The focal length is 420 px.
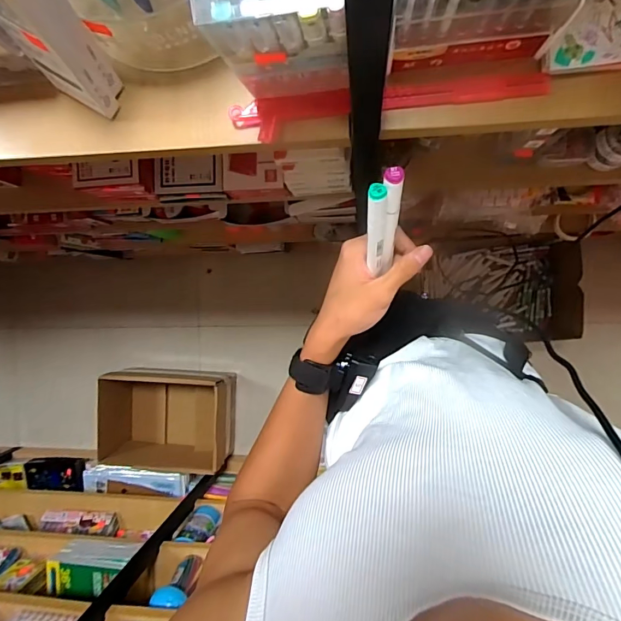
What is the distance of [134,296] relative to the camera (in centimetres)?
162.1

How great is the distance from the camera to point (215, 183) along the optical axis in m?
0.64

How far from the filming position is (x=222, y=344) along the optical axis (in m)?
1.54

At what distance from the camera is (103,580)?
89.9 cm

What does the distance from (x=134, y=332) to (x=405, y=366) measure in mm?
1405

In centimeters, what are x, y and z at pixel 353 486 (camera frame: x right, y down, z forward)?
(3.2, 13.2, 31.7)

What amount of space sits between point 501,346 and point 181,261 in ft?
3.88

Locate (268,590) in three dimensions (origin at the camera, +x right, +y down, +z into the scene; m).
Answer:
(-0.025, 0.167, 0.252)

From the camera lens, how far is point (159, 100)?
0.43 meters

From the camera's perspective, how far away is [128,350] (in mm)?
1622

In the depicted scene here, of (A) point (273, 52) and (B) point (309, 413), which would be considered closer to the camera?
(A) point (273, 52)

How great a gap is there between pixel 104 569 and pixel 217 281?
914 mm

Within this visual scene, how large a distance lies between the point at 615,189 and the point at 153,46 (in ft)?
2.54

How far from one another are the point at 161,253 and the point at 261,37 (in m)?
1.28

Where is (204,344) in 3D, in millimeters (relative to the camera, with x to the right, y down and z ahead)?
(-383, 125, 1525)

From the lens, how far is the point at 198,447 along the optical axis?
4.739 feet

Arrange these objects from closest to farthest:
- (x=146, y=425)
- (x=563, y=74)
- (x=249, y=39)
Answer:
(x=249, y=39) → (x=563, y=74) → (x=146, y=425)

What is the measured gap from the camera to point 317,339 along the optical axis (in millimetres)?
436

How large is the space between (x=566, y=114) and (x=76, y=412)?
180.1cm

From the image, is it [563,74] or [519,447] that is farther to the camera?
[563,74]

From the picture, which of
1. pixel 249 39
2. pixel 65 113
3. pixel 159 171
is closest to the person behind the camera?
pixel 249 39

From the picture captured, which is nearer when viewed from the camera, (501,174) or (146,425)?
(501,174)

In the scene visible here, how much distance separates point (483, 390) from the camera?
390 mm
